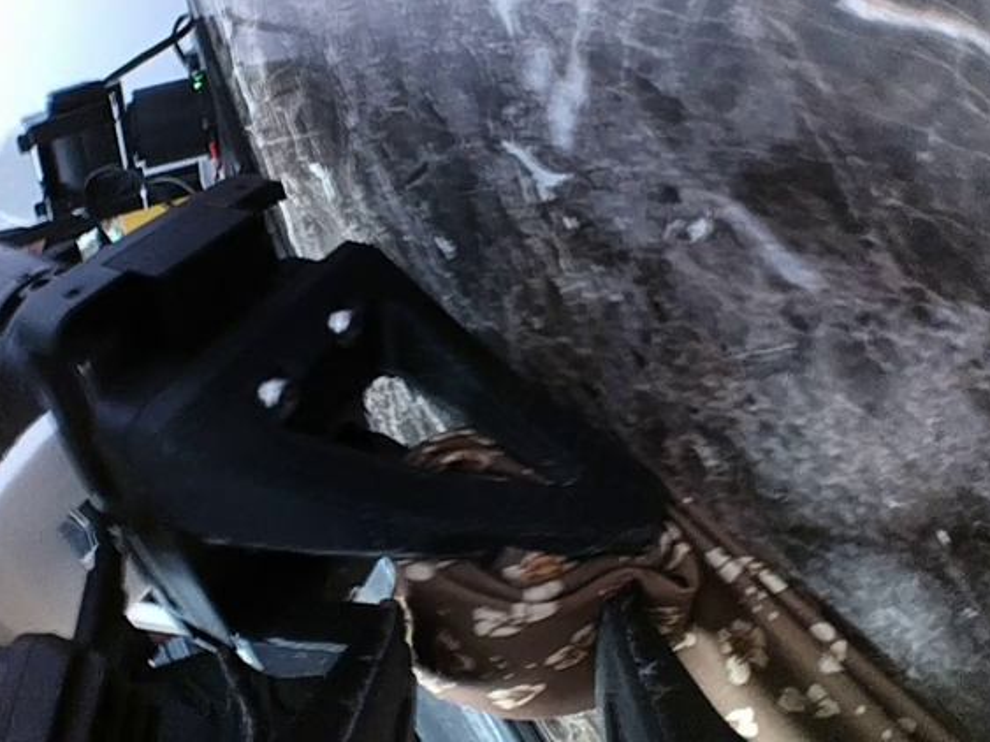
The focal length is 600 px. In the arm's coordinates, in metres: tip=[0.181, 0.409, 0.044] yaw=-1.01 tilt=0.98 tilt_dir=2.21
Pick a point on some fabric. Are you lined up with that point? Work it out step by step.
Fabric: at (503, 632)
Spot straight below the gripper: (646, 542)
Offset right in the image ~ 0.003 m
Offset up in the image ~ 0.004 m
Image right, in the arm's axes = (cos(yaw), sin(yaw)) = (cos(-1.01), sin(-1.01)) = (0.532, -0.847)
Image up, in the arm's axes = (-sin(yaw), cos(yaw)) = (0.847, 0.532)
Move = offset right * image right + offset up * image up = 0.003 * (0.532, -0.847) + 0.004 * (0.847, 0.532) = (0.005, 0.000) m
New position = tip + move = (0.181, 0.409) + (0.005, 0.000) = (0.186, 0.409) m
Distance to move = sqrt(0.005**2 + 0.000**2) = 0.005 m
Lined up (within 0.02 m)? 0.005 < 0.02, so yes
